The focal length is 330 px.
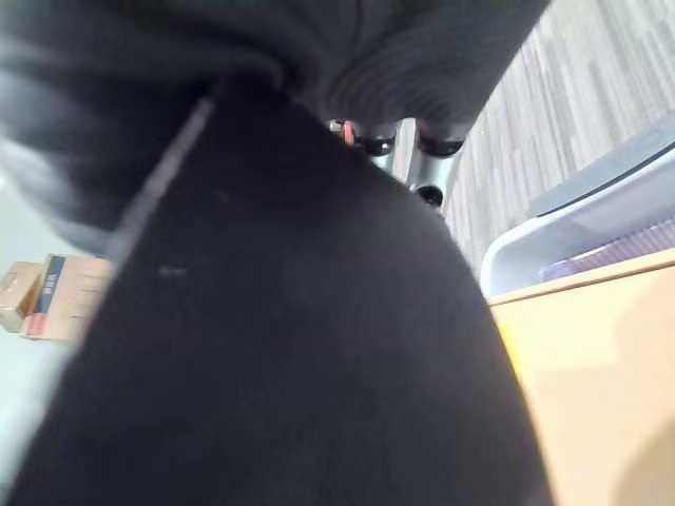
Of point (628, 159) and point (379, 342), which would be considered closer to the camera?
point (379, 342)

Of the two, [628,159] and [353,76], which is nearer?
[353,76]

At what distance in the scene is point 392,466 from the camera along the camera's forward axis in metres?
0.06

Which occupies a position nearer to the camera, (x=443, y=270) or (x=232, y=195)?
(x=232, y=195)

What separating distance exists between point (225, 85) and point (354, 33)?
0.03 meters

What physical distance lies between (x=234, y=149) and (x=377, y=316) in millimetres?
44

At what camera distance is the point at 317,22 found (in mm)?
63

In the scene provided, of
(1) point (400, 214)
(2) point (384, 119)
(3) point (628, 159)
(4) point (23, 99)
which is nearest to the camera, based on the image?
(4) point (23, 99)

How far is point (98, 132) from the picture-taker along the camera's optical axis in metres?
0.06

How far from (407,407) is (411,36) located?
79mm

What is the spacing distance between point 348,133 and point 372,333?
77mm

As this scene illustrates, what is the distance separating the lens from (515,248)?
1.255 feet

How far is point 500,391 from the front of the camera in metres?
0.08

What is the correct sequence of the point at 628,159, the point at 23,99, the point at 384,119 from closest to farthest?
the point at 23,99
the point at 384,119
the point at 628,159

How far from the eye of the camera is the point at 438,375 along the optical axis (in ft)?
0.24

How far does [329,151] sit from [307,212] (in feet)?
0.06

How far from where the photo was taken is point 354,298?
0.220ft

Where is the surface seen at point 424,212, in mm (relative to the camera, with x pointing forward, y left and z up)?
(87, -27, 15)

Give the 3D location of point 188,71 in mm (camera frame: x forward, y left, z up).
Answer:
(57, 22, 34)

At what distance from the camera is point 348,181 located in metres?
0.07

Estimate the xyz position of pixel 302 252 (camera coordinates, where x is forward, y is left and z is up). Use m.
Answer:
(0.064, 0.003, 0.003)

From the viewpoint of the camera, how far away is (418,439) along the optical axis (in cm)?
6.5
